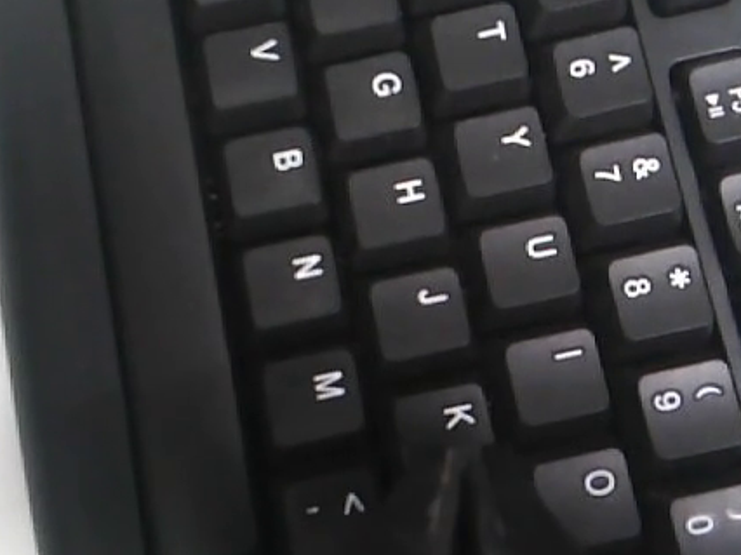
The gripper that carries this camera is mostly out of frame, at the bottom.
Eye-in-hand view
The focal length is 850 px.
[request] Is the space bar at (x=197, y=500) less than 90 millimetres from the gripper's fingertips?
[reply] yes
